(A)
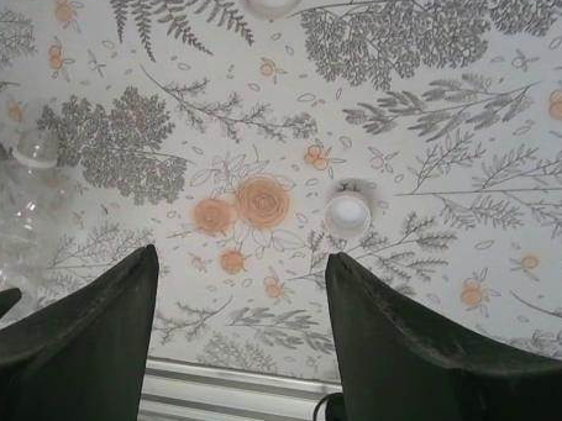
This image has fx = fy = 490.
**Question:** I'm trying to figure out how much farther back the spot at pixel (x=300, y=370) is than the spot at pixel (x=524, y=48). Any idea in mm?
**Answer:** 113

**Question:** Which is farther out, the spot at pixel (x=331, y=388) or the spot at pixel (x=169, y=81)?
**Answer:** spot at pixel (x=331, y=388)

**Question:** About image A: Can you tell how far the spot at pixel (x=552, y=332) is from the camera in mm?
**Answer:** 335

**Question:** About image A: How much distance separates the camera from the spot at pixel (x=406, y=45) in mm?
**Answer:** 293

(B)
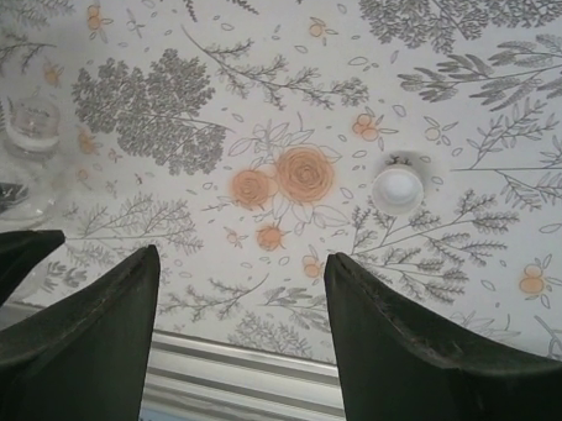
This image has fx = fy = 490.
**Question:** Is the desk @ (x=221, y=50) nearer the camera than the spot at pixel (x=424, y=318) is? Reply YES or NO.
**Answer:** NO

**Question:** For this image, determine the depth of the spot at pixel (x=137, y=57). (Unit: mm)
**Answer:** 336

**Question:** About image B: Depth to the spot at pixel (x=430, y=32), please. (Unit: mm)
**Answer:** 277

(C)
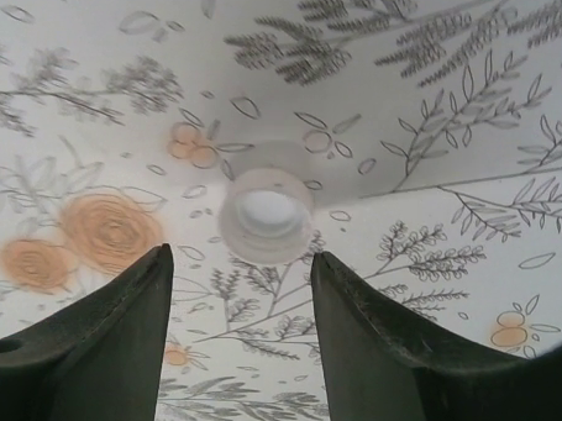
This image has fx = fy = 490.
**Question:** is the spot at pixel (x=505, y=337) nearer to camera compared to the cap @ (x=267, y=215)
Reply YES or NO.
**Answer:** NO

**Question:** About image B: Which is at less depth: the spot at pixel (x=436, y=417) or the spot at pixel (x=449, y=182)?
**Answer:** spot at pixel (x=436, y=417)

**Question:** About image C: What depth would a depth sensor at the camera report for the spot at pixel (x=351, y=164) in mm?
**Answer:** 154

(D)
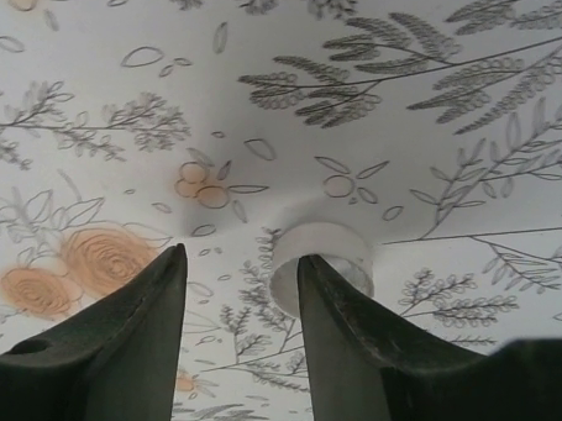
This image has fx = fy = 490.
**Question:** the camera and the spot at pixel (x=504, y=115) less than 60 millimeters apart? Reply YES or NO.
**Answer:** NO

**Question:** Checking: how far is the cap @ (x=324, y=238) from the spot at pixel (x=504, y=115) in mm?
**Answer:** 57

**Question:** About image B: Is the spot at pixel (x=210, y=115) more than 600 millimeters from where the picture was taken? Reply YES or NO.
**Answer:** NO

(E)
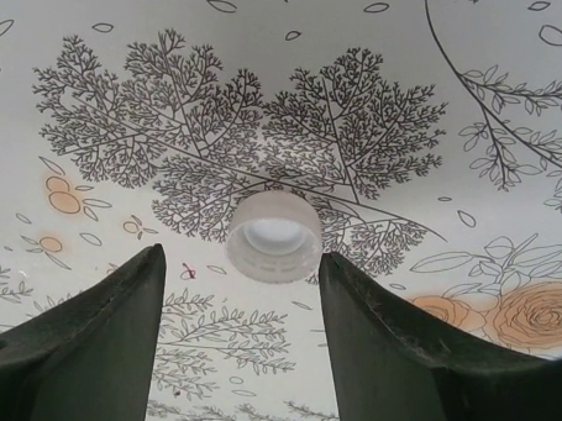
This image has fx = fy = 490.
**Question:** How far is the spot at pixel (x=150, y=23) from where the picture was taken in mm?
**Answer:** 124

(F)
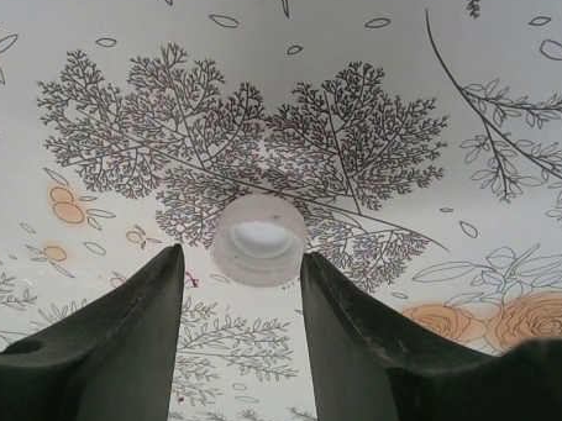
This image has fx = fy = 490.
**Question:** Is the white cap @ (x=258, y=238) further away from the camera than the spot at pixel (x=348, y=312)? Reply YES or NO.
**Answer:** YES

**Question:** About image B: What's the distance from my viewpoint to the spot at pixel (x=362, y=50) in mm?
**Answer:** 292

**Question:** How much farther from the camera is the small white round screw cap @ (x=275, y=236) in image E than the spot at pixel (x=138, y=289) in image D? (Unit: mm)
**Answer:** 51

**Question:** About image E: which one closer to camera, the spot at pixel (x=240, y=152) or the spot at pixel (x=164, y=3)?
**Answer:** spot at pixel (x=164, y=3)

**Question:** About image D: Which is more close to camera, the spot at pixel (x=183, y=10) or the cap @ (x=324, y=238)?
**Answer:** spot at pixel (x=183, y=10)

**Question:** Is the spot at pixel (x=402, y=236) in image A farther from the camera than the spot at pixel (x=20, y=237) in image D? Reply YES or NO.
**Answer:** YES

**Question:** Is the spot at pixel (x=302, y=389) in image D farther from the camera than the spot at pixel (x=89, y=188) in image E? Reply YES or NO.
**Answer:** YES

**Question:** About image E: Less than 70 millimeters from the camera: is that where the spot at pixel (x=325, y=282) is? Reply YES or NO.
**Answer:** NO

